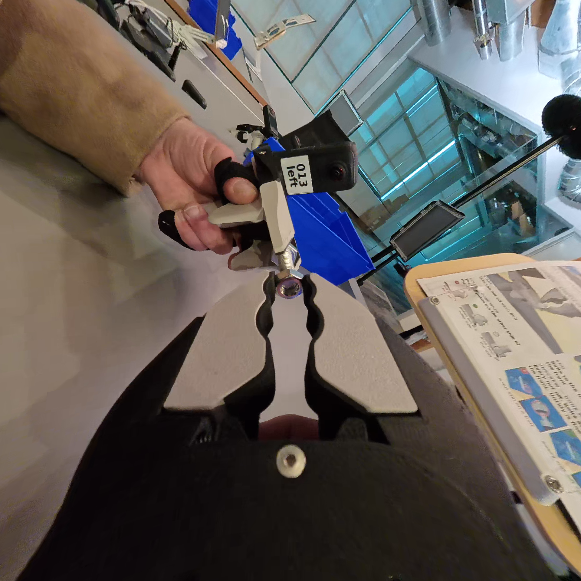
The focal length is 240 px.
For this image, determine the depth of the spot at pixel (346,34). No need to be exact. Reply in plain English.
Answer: The distance between the lens and the spot at pixel (346,34) is 398 cm.
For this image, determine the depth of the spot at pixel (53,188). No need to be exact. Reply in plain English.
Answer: The distance between the lens and the spot at pixel (53,188) is 21 cm.
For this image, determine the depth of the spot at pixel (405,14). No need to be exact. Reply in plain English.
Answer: The distance between the lens and the spot at pixel (405,14) is 389 cm.
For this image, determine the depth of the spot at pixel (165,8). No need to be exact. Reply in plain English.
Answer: The distance between the lens and the spot at pixel (165,8) is 115 cm.
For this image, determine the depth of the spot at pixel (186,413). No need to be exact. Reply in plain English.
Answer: The distance between the lens and the spot at pixel (186,413) is 6 cm.
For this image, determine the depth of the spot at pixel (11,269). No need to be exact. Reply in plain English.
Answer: The distance between the lens and the spot at pixel (11,269) is 16 cm.
